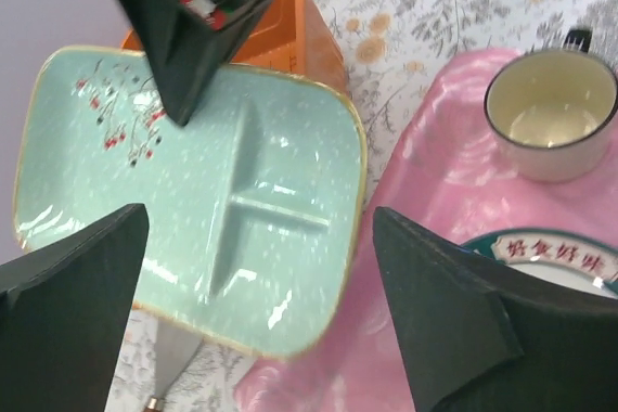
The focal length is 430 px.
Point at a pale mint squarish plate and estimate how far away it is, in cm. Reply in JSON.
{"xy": [250, 192], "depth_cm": 21.4}
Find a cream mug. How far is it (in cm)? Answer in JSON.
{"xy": [551, 101], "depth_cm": 37.7}
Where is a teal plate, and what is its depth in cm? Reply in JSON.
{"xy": [578, 262], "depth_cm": 33.5}
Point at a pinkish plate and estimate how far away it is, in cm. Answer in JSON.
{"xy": [448, 179], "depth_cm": 42.5}
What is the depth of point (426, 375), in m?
0.101
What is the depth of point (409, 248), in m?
0.113
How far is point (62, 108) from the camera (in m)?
0.269
